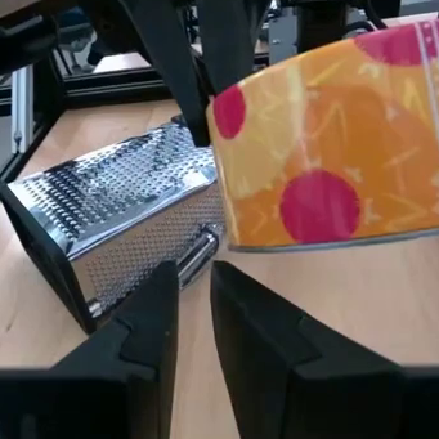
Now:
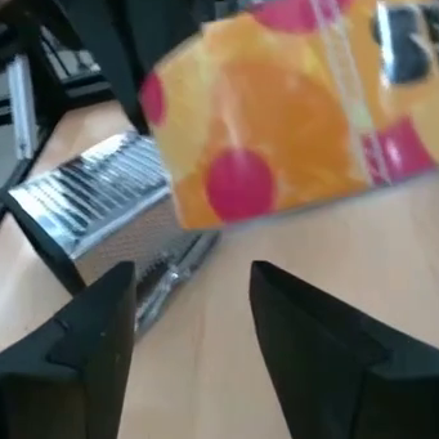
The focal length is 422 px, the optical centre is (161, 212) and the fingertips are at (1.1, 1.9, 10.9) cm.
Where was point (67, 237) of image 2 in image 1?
[65, 238]
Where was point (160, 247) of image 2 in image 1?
[155, 258]
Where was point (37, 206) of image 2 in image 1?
[36, 202]
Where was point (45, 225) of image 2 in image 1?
[43, 223]
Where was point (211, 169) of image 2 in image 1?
[288, 188]
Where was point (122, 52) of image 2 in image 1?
[190, 60]
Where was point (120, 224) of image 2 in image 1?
[121, 230]
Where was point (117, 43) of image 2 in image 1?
[185, 51]
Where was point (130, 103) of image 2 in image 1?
[193, 112]
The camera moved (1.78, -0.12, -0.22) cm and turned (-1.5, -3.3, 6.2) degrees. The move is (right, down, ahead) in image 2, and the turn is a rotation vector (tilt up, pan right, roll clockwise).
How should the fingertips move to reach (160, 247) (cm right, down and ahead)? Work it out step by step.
Match in image 1: (155, 258)
Lens distortion: small
Corrected for the turn = (155, 258) rotated by (1.5, 3.3, -6.2) degrees = (184, 246)
Shift in x = 184 - 160 = 24 px
Pixels from centre = 184 - 161 = 23 px
Depth = (focal length · move right - pixels from centre · move ahead) / shift = (422 · 1.78 - 23 · (-0.22)) / 24 = (751.16 - (-5.06)) / 24 = 756.22 / 24 = 31.5 cm
Right of the camera = (x - centre x) · depth / focal length = (160 - 161) · 31.5 / 422 = -0.1 cm
Down from the camera = (y - centre y) · depth / focal length = (247 - 212) · 31.5 / 422 = 2.6 cm
From the fingertips = (right, down, depth) - fingertips = (-0.1, 2.6, 31.5) - (1.1, 1.9, 10.9) = (-1.2, 0.7, 20.6) cm
Between the fingers? no
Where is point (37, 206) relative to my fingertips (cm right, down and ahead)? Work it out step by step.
Match in image 1: (36, 202)
Lens distortion: small
Corrected for the turn = (36, 202) rotated by (1.5, 3.3, -6.2) degrees = (61, 203)
Shift in x = 61 - 37 = 24 px
Pixels from centre = 61 - 161 = -100 px
Depth = (focal length · move right - pixels from centre · move ahead) / shift = (422 · 1.78 - (-100) · (-0.22)) / 24 = (751.16 - 22) / 24 = 729.16 / 24 = 30.4 cm
Right of the camera = (x - centre x) · depth / focal length = (37 - 161) · 30.4 / 422 = -8.9 cm
Down from the camera = (y - centre y) · depth / focal length = (206 - 212) · 30.4 / 422 = -0.4 cm
From the fingertips = (right, down, depth) - fingertips = (-8.9, -0.4, 30.4) - (1.1, 1.9, 10.9) = (-10.0, -2.3, 19.5) cm
Between the fingers? no
